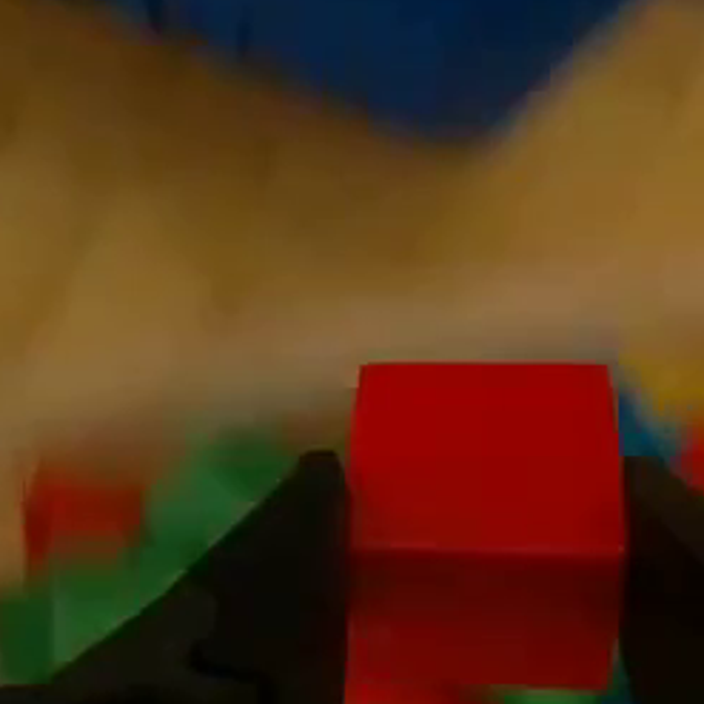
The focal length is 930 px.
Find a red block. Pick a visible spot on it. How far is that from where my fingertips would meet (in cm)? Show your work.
Where the fingertips would meet: at (483, 500), depth ≈ 11.0 cm
Red block: at (483, 448), depth ≈ 10.2 cm
Ahead = object depth - fingertip depth = 10.2 - 11.0 = -0.8 cm
Right of the fingertips ≈ -0.1 cm
Down from the fingertips ≈ -0.7 cm
Distance = sqrt(ahead^2 + right^2 + down^2) = sqrt((-0.8)^2 + (-0.1)^2 + (-0.7)^2) = 1.1 cm
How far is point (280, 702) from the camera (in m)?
0.065
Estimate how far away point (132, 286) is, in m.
0.322
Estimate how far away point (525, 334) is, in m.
0.344
